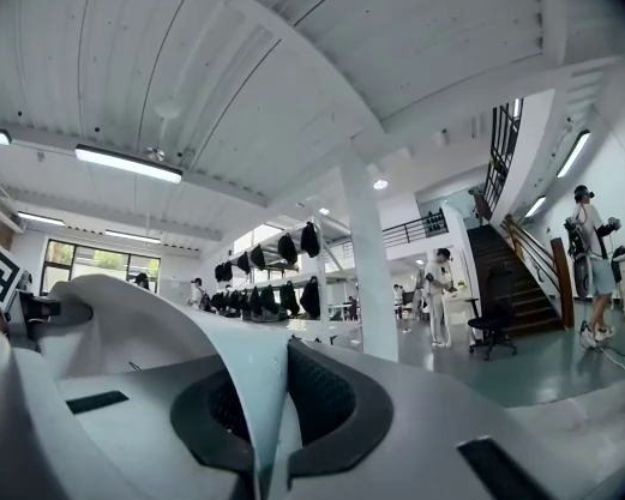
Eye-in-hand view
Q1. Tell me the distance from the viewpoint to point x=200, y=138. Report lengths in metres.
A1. About 1.504m

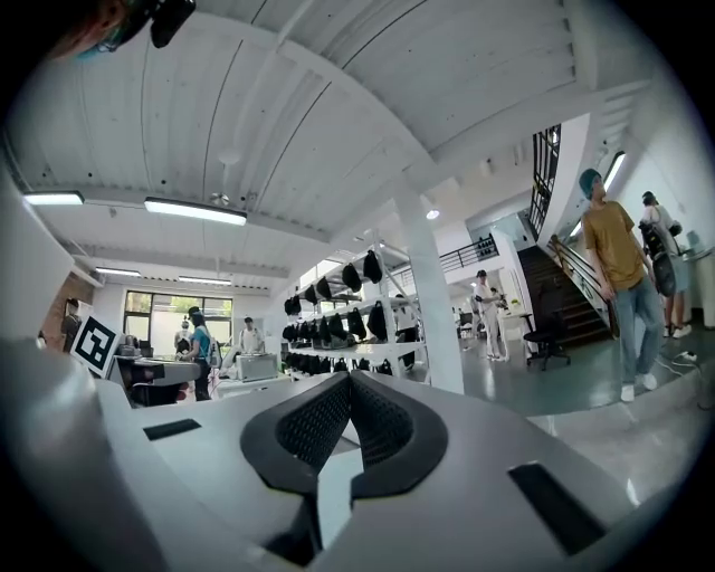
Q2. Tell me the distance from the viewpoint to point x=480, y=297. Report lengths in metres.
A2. About 2.579m

